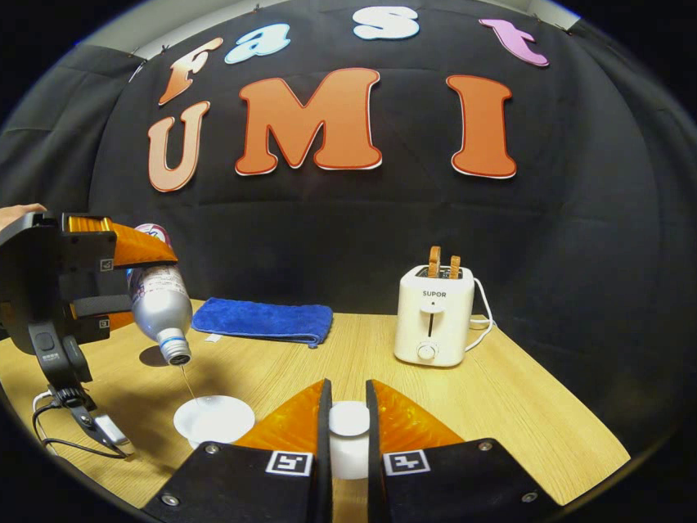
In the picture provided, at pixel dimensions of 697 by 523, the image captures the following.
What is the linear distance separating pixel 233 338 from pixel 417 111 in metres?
0.718

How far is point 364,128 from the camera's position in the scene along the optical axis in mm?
533

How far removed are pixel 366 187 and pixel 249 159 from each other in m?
0.318

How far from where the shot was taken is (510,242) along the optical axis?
53.3 cm

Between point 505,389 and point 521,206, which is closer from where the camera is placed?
point 505,389

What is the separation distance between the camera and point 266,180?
610 millimetres

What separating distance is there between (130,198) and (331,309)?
34.25 inches

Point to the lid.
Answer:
(349,421)

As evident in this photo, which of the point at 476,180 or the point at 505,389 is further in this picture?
the point at 476,180

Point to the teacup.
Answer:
[214,419]

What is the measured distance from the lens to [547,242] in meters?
0.502

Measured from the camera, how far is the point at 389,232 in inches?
23.36

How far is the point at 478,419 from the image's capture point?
25.0 centimetres

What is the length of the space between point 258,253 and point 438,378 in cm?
54.4

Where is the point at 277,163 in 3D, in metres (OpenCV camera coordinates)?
(-0.175, -0.279, 0.593)

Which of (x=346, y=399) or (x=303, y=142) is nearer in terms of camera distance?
(x=346, y=399)

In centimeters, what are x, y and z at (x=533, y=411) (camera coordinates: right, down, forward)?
(25.9, 23.2, 23.4)

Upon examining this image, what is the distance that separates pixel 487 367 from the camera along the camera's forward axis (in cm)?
37.6

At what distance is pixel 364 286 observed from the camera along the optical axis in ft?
2.103
